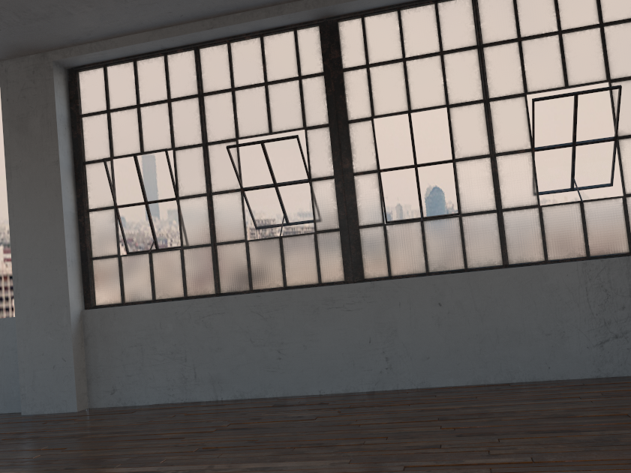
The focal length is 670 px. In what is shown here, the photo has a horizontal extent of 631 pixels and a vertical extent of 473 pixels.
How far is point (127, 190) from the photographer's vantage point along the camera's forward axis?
6003mm

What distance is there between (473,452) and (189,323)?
10.5 ft

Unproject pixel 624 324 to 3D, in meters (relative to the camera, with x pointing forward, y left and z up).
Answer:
(5.05, -2.31, -0.66)

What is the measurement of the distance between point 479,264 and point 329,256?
122 centimetres

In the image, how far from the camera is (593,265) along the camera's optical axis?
5.12 m

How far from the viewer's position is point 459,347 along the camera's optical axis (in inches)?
208

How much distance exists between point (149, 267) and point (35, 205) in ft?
3.87

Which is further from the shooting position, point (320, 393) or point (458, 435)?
point (320, 393)

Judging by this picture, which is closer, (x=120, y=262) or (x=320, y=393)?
(x=320, y=393)

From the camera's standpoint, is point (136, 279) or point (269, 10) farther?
point (136, 279)

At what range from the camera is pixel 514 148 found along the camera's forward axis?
17.6 feet

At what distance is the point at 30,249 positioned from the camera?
5.93 m

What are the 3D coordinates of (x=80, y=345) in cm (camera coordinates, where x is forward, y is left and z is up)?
(591, 212, -99)

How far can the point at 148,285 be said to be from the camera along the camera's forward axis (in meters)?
5.95

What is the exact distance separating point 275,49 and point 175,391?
10.2 feet

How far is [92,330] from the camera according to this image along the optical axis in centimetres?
595

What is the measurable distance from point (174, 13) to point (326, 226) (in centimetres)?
218

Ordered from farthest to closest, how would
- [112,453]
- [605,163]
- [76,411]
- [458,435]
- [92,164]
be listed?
[92,164], [76,411], [605,163], [112,453], [458,435]

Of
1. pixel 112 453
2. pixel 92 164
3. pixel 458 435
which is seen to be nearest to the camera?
pixel 458 435

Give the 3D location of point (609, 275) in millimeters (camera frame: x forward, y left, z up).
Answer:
(5092, -2218, -296)

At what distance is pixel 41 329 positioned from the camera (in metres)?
5.86

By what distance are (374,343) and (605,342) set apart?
5.73 feet

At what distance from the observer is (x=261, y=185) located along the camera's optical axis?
5.78 m
